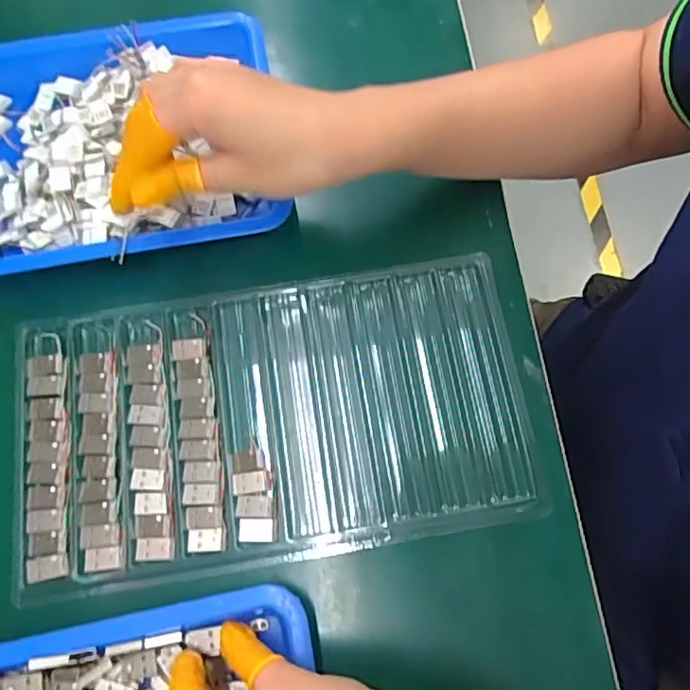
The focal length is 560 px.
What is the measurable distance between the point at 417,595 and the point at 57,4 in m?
0.585

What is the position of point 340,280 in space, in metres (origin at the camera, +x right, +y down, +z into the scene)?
(-0.002, -0.040, 0.355)

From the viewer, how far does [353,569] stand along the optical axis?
0.299m

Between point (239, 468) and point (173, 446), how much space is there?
0.041 meters

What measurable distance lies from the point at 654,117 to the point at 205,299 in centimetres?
30.3

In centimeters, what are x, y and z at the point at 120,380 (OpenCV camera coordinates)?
(-13.1, 2.2, 33.4)

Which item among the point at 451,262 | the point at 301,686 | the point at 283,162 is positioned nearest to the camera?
the point at 301,686

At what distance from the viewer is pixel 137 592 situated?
30.2cm

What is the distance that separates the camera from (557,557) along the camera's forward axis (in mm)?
299

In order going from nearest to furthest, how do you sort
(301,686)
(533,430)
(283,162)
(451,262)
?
1. (301,686)
2. (283,162)
3. (533,430)
4. (451,262)

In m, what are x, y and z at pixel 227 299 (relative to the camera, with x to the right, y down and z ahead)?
(-0.072, -0.027, 0.351)

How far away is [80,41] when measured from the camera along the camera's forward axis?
399 millimetres

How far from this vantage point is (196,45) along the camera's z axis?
40.6 cm

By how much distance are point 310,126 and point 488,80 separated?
0.391 feet

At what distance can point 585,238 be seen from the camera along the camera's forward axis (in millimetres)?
1178

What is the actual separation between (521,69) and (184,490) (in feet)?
1.020

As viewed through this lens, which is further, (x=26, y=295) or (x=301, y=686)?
(x=26, y=295)

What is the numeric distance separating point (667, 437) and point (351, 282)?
0.195 metres

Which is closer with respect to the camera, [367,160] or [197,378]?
[367,160]

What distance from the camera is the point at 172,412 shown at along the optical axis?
0.327 meters

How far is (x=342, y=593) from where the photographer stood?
11.62 inches

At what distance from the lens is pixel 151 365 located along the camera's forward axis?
0.336 m

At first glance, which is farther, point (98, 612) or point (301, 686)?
point (98, 612)
